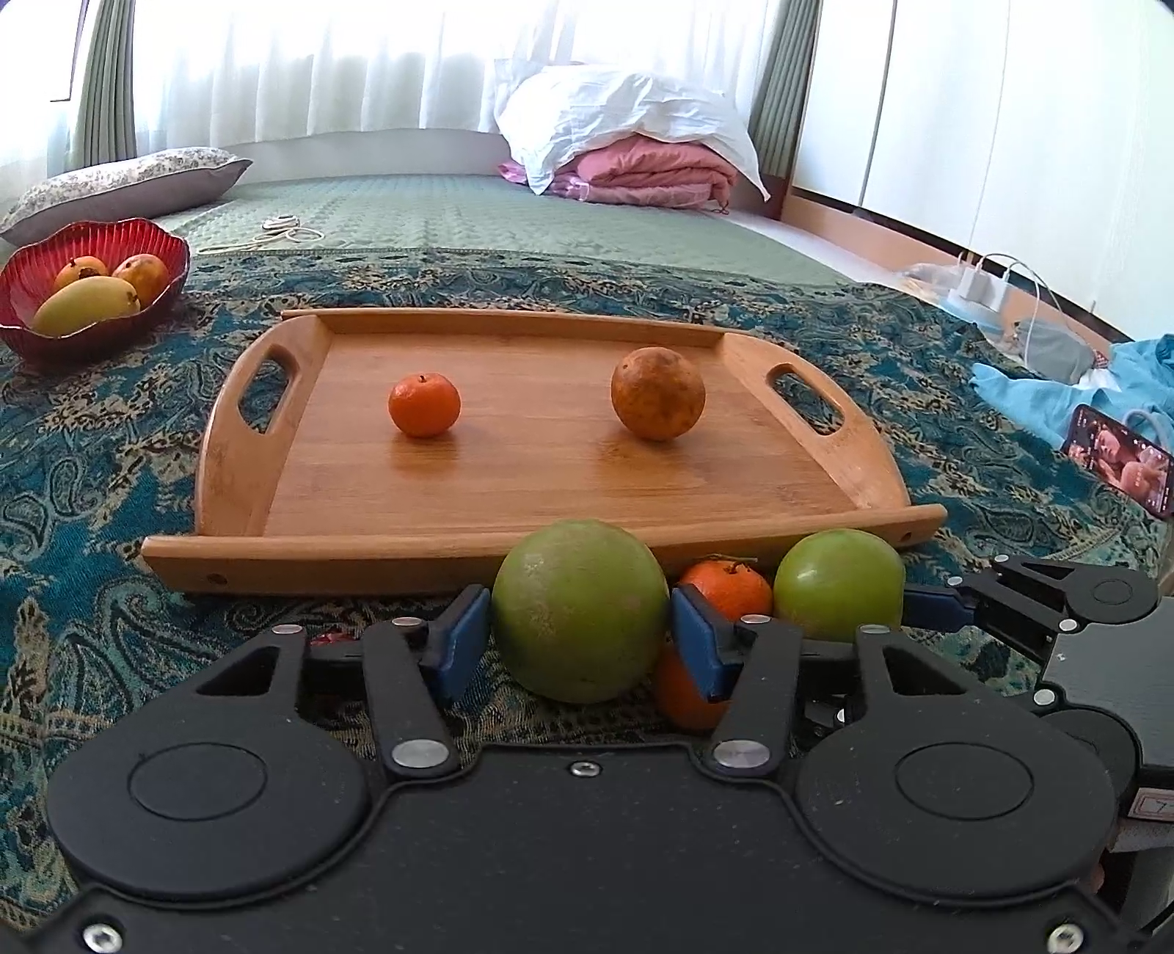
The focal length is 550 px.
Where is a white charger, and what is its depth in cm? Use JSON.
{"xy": [979, 289], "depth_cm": 78.2}
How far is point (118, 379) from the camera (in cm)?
28.3
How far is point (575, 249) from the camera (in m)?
0.749
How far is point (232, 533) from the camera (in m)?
0.181
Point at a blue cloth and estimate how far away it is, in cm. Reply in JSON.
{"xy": [1028, 384], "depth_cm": 47.4}
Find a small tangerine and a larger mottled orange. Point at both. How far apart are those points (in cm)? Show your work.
Small tangerine: at (425, 404), depth ≈ 26.1 cm
Larger mottled orange: at (657, 393), depth ≈ 27.9 cm
Gap in the image plane ≈ 11.6 cm
Depth gap = 27.9 - 26.1 = 1.8 cm
Distance = √(gap in the image plane² + depth gap²) = √(11.6² + 1.8²) = 11.7 cm
